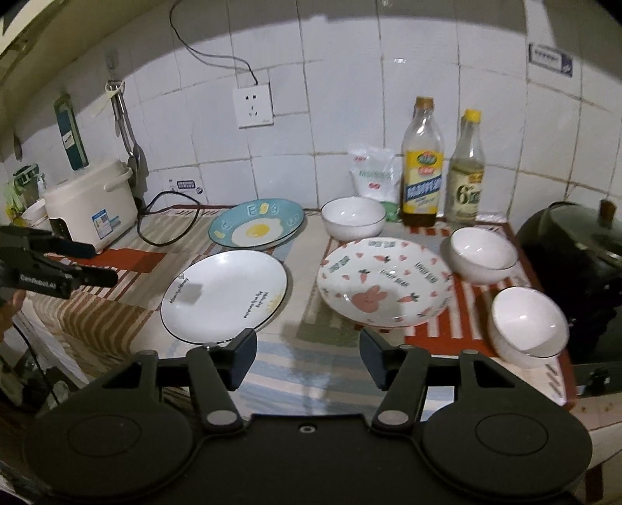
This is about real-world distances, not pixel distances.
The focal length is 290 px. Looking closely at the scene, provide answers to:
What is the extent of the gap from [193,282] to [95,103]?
0.707 meters

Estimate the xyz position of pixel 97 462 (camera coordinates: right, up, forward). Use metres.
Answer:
(-0.039, -0.036, 0.034)

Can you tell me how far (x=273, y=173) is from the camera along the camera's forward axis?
0.647 metres

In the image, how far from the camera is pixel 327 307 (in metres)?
0.415

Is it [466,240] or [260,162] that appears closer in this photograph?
[466,240]

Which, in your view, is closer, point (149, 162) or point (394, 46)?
point (394, 46)

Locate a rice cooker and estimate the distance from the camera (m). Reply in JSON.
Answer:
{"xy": [91, 206], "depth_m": 0.563}

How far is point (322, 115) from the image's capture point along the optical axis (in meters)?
0.534

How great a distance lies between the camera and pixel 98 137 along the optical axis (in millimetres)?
676

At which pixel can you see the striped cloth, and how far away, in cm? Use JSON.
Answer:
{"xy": [272, 373], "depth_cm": 33.6}

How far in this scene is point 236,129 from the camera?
0.593m

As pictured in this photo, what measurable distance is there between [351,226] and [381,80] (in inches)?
11.82

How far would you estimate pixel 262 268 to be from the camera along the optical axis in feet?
1.547

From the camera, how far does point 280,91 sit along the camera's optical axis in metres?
0.518

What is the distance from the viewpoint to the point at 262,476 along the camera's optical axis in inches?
1.63

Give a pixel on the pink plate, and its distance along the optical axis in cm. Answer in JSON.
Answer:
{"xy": [385, 282], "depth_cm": 43.6}

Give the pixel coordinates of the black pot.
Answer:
(575, 249)

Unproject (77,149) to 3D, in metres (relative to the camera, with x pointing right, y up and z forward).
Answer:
(-0.773, 0.404, 0.685)

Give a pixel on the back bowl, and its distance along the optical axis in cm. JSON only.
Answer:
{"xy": [353, 218], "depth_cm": 55.7}

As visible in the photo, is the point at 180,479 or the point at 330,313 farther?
the point at 330,313

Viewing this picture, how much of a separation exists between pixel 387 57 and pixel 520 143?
1.063ft

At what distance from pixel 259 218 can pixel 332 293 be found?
0.306m
